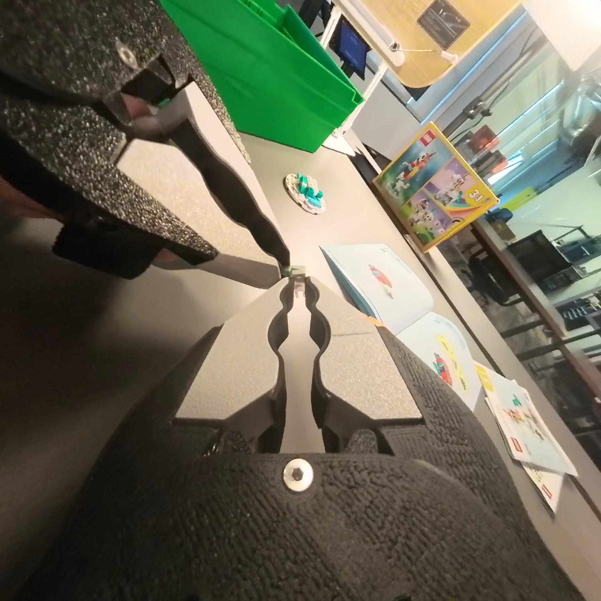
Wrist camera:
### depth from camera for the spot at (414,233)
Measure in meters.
0.515 meters

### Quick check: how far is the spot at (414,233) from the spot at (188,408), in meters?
0.544 meters

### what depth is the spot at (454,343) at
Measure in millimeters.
328 millimeters

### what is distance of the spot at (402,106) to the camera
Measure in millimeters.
3860 millimeters

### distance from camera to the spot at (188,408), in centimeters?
6.7 centimeters

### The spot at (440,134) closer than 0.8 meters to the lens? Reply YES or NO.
YES

